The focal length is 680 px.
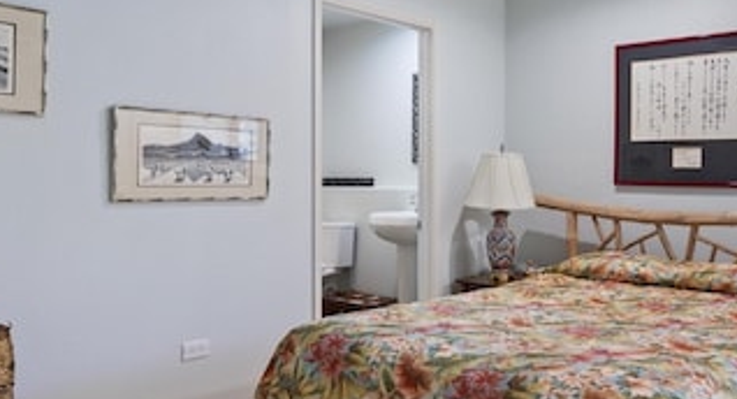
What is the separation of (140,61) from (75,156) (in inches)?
18.9

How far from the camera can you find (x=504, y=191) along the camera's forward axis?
13.4ft

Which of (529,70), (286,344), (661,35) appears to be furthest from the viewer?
(529,70)

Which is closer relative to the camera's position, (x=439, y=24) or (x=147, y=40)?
(x=147, y=40)

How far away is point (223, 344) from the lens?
3.41 metres

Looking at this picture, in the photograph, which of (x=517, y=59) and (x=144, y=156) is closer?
(x=144, y=156)

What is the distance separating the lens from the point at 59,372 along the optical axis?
2900 mm

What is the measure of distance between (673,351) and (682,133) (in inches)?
83.4

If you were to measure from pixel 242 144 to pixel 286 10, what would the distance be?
739 mm

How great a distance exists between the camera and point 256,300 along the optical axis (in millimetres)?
3512

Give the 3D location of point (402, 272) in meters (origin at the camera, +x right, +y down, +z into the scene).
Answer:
(0.26, 0.52, 4.87)

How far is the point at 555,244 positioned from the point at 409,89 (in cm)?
174

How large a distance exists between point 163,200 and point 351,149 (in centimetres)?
285

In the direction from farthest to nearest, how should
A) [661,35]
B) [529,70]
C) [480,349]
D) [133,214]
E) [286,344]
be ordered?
1. [529,70]
2. [661,35]
3. [133,214]
4. [286,344]
5. [480,349]

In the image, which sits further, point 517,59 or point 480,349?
point 517,59

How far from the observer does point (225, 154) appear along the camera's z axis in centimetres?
336

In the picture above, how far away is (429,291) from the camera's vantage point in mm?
4336

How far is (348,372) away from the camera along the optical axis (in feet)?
7.65

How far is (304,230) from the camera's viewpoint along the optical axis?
3.68m

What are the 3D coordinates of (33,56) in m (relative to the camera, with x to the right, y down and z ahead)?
(-1.23, -0.54, 2.81)

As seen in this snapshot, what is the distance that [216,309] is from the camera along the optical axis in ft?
11.1

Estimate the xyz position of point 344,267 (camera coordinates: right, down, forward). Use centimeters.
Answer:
(-16, 54, 548)

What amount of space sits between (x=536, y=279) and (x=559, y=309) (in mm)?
769
